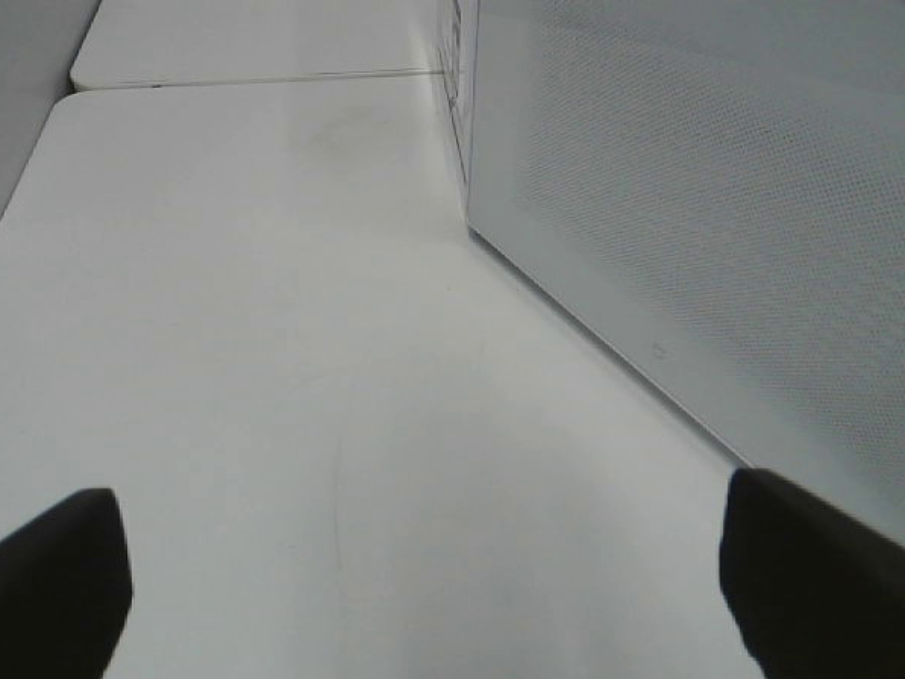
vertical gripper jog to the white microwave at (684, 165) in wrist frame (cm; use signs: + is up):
+1.9
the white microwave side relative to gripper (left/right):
right
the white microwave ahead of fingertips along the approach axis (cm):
26.0
